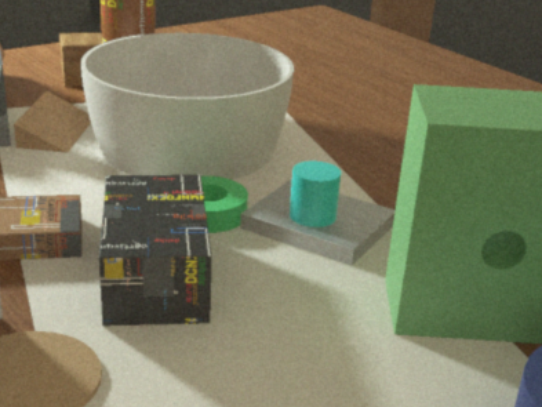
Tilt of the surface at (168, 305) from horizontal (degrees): 90
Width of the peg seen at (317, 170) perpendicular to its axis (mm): 37
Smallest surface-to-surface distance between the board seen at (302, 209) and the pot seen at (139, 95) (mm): 44
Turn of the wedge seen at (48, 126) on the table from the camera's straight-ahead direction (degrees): 4
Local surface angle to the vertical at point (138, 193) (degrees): 90
